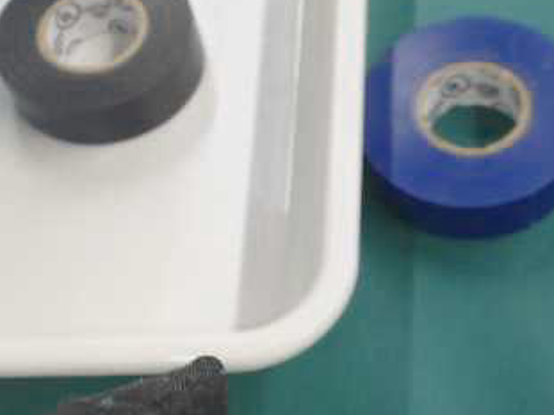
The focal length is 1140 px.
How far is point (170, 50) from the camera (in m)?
0.371
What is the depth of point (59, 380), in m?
0.343
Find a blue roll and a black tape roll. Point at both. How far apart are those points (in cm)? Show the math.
Blue roll: pixel (481, 191), depth ~ 34.4 cm
Black tape roll: pixel (97, 45), depth ~ 39.4 cm
Offset in the image plane ~ 14.3 cm
Depth offset = 39.4 - 34.4 = 5.0 cm
Distance = sqrt(offset in the image plane**2 + depth offset**2) = sqrt(14.3**2 + 5.0**2) = 15.1 cm
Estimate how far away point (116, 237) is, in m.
0.362
